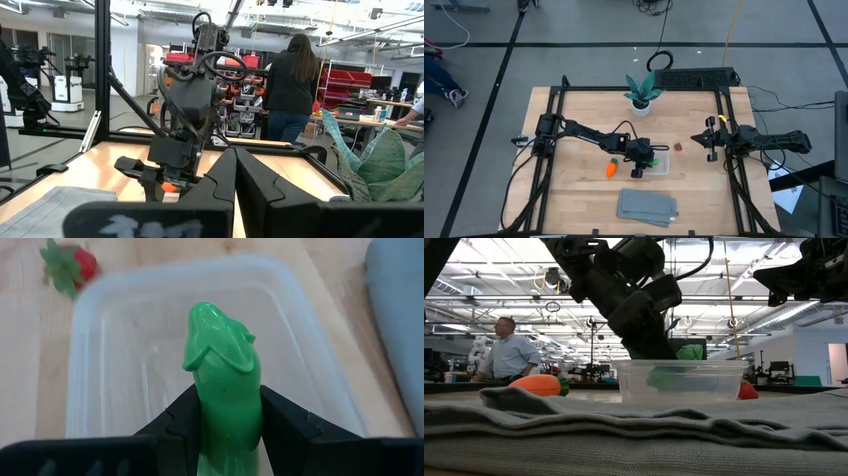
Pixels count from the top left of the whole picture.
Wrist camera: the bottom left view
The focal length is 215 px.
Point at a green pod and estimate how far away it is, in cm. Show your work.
Location: (221, 363)
Edges: (197, 390), (260, 387)
Apparent span = sqrt((260 - 197)^2 + (390 - 387)^2) = 63 px
True span: about 2.6 cm
Depth = focal length * true span / apparent span = 215 * 2.6 / 63 = 8.9 cm
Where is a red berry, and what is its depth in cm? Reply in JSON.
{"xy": [76, 265], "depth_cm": 16.6}
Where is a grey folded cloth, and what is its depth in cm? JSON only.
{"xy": [397, 337], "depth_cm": 15.5}
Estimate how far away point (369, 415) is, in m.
0.146
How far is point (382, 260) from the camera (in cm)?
17.3
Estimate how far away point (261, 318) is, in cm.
15.4
